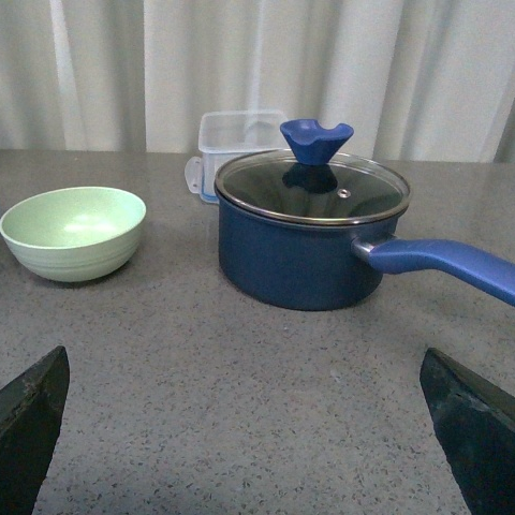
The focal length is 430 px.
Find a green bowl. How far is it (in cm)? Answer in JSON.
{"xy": [71, 235], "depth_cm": 45.0}
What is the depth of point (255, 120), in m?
0.707
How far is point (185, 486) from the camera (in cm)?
22.9
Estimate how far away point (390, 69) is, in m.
0.665
